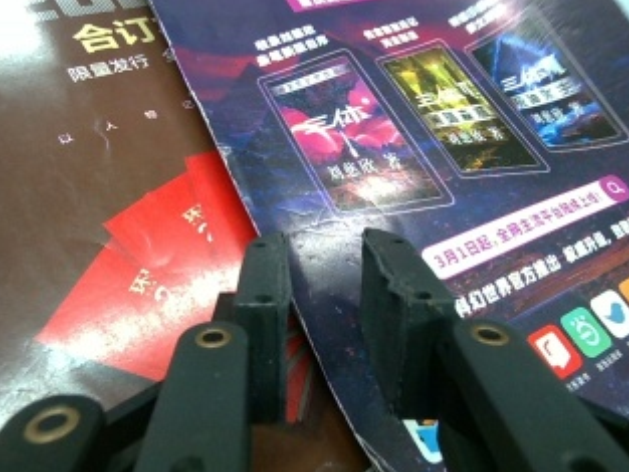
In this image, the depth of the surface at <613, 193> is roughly 5.9 in.
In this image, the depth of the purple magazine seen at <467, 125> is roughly 5.9 in.
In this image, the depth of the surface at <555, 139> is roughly 6.2 in.
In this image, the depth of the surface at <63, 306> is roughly 3.9 in.
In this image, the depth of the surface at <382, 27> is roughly 6.6 in.
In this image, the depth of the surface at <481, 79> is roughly 6.6 in.
